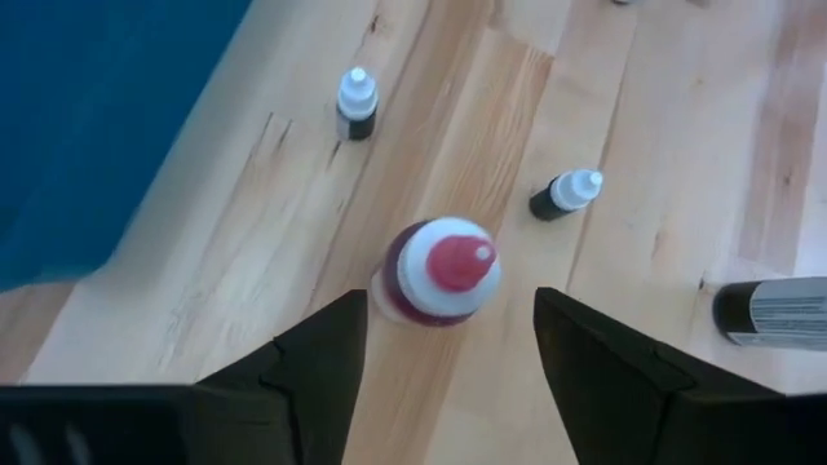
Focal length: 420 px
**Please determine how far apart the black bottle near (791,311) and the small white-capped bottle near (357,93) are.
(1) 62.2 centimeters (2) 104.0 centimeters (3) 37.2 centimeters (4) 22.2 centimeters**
4

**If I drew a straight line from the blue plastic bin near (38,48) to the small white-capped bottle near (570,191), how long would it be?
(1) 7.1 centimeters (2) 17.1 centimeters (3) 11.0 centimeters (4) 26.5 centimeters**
4

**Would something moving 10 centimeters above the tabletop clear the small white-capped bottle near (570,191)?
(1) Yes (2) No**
1

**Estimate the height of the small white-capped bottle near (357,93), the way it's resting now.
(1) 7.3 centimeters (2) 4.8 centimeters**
2

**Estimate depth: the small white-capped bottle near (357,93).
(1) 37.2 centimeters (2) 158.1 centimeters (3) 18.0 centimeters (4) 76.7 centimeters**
3

